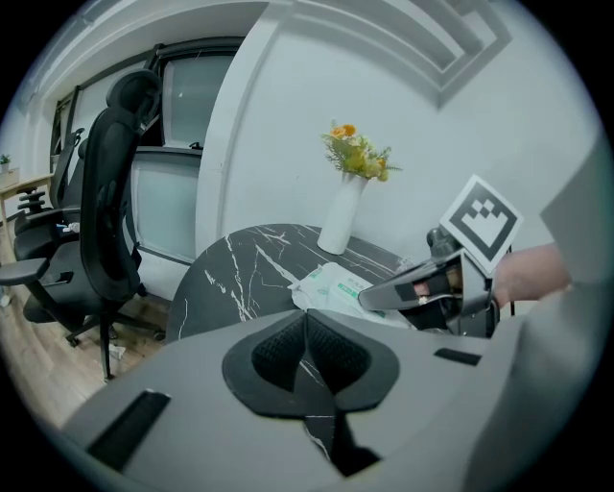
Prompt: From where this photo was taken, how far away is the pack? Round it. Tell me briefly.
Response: 20 cm.

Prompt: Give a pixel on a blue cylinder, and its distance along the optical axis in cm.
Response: I don't see a blue cylinder.

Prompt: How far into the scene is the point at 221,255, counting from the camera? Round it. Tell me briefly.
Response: 27 cm or so.

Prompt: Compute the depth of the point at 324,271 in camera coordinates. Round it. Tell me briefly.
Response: 24 cm.

